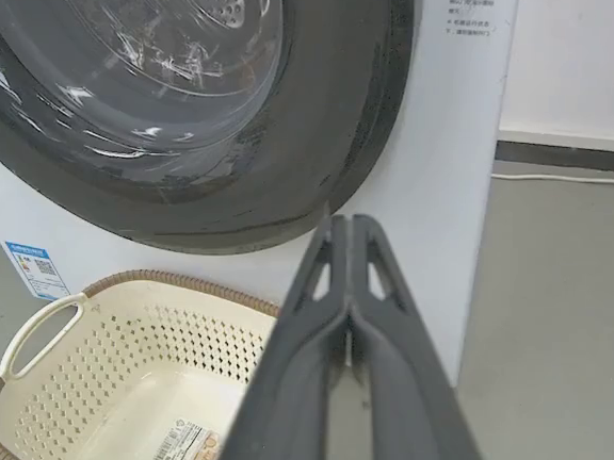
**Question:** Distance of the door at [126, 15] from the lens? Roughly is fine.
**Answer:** Around 18 inches.

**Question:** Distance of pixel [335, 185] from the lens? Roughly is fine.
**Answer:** Around 15 inches.

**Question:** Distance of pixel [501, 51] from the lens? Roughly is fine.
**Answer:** Around 13 inches.

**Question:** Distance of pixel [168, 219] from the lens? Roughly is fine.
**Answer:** Around 20 inches.

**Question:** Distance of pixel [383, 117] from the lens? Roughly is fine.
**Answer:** Around 13 inches.

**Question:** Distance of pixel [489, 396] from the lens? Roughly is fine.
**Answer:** Around 25 inches.

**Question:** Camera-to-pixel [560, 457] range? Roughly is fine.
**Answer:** Around 22 inches.

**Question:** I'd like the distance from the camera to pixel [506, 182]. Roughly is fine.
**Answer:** Around 37 inches.

